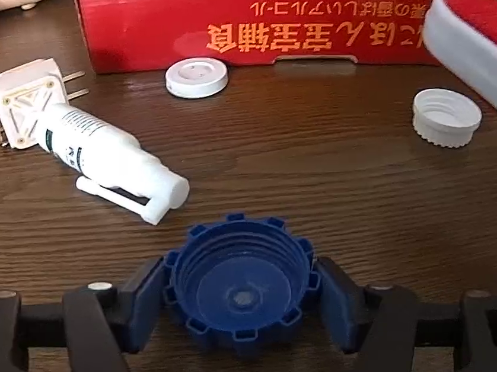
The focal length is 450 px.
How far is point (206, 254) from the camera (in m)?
0.15
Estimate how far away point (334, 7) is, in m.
0.28
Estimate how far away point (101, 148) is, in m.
0.20
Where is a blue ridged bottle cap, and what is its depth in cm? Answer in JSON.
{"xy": [239, 291], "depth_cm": 14.7}
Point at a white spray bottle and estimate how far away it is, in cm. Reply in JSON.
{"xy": [109, 158], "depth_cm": 19.7}
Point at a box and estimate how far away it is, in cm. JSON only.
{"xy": [305, 31], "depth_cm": 28.9}
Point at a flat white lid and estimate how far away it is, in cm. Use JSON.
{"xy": [196, 76], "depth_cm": 28.0}
